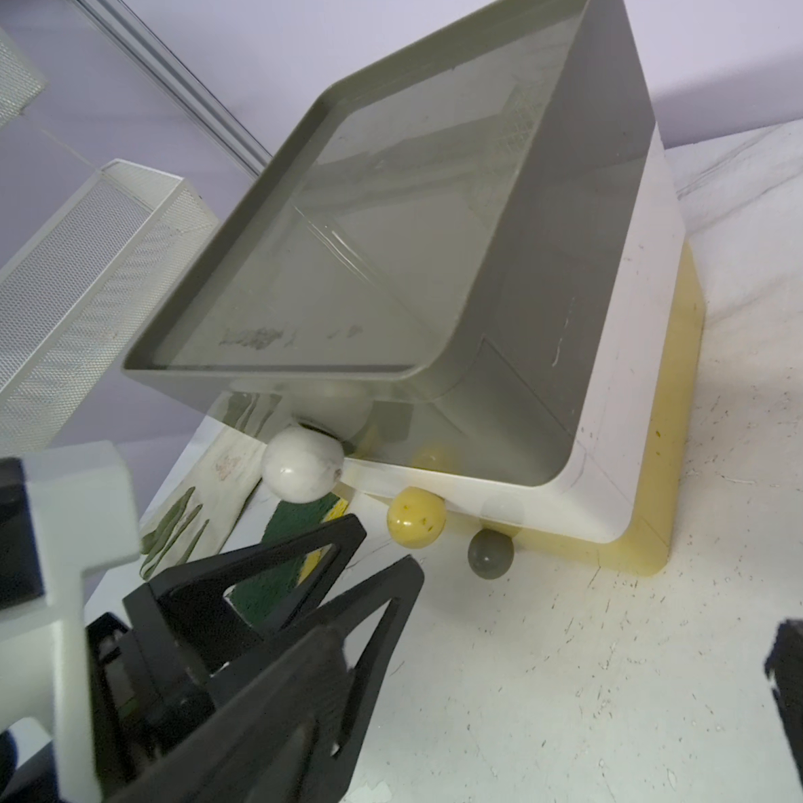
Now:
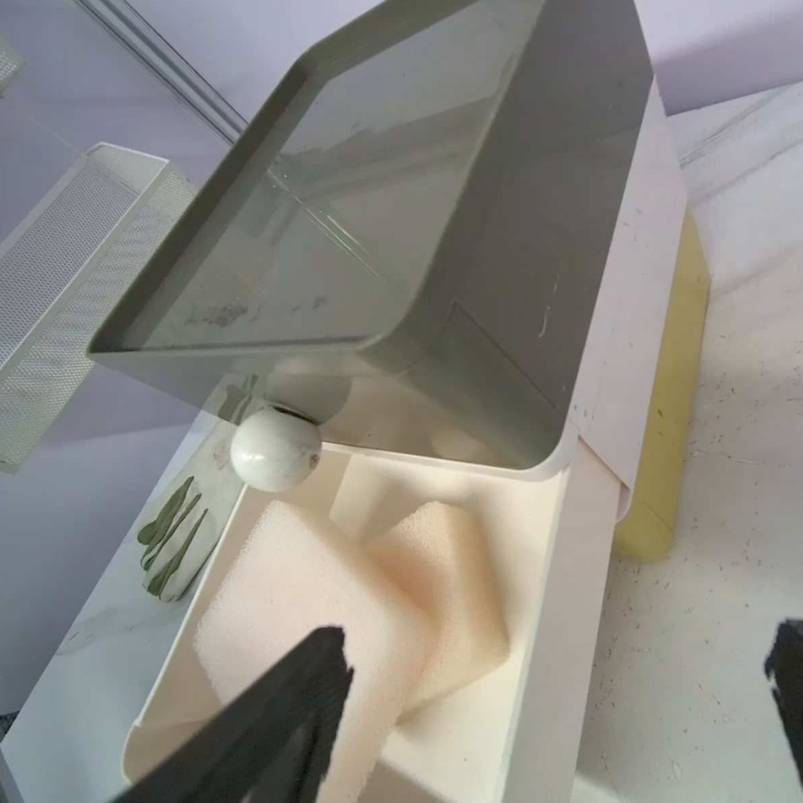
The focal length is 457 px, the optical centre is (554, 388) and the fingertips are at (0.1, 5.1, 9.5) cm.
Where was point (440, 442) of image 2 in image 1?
[458, 460]
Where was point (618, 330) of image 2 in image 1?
[621, 357]
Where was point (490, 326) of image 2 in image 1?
[511, 358]
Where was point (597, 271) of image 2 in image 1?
[604, 303]
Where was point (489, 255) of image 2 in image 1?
[512, 294]
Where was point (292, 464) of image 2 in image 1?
[319, 478]
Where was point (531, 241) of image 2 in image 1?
[547, 279]
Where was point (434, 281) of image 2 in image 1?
[467, 320]
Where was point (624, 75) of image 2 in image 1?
[629, 127]
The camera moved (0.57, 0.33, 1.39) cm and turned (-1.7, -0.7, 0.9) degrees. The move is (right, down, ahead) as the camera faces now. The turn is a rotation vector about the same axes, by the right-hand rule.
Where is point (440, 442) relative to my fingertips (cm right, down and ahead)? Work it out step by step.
Match in image 1: (458, 460)
Lens distortion: small
Without the rotation = (458, 460) rotated by (1.7, 0.7, -0.9) degrees = (465, 447)
Disparity in x = 465 - 440 = 25 px
Pixels from centre = 465 - 554 = -89 px
Depth = (focal length * move right - pixels from centre * move ahead) / disparity = (457 * 0.57 - (-89) * 1.39) / 25 = (260.49 - (-123.71)) / 25 = 384.2 / 25 = 15.4 cm
Right of the camera = (x - centre x) * depth / focal length = (440 - 554) * 15.4 / 457 = -3.8 cm
Down from the camera = (y - centre y) * depth / focal length = (442 - 388) * 15.4 / 457 = 1.8 cm
From the fingertips = (right, down, depth) - fingertips = (-3.8, 1.8, 15.4) - (0.1, 5.1, 9.5) = (-3.9, -3.3, 5.9) cm
Between the fingers? no
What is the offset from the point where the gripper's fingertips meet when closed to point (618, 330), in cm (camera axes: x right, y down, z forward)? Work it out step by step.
Match in image 1: (621, 357)
Lens distortion: small, but non-square pixels can throw off triangulation
Depth by eye: about 19.1 cm
Right of the camera: about 2.6 cm
Down from the camera: about -2.2 cm
From the fingertips = (right, down, depth) - fingertips = (2.6, -2.2, 19.1) - (0.1, 5.1, 9.5) = (2.5, -7.3, 9.6) cm
Between the fingers? no
